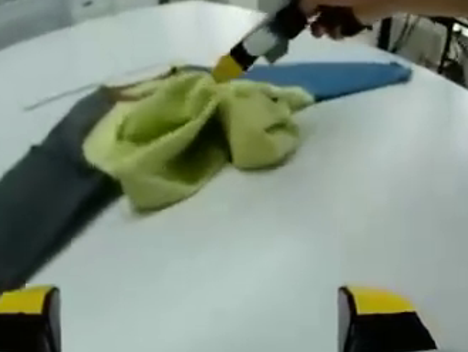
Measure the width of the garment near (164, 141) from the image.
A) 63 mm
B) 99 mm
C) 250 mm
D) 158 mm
B) 99 mm
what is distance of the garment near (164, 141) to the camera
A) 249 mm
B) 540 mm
A) 249 mm
